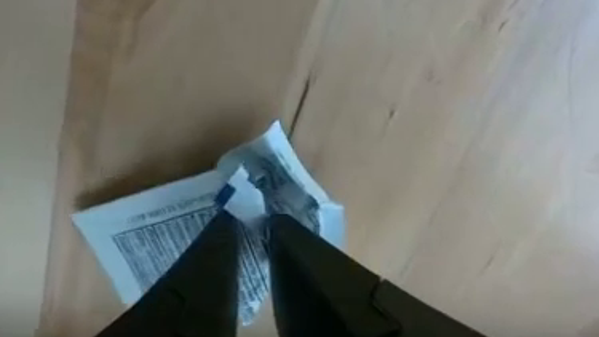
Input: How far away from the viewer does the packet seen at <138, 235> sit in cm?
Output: 11 cm.
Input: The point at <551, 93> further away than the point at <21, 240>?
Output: Yes.
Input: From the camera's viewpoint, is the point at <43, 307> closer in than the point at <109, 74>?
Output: No.
